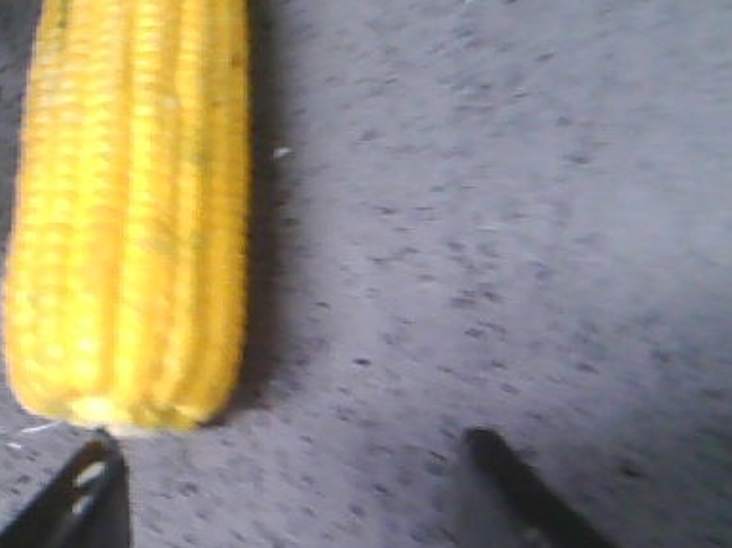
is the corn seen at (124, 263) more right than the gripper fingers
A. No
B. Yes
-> A.
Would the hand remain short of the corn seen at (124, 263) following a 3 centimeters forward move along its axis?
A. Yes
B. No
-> A.
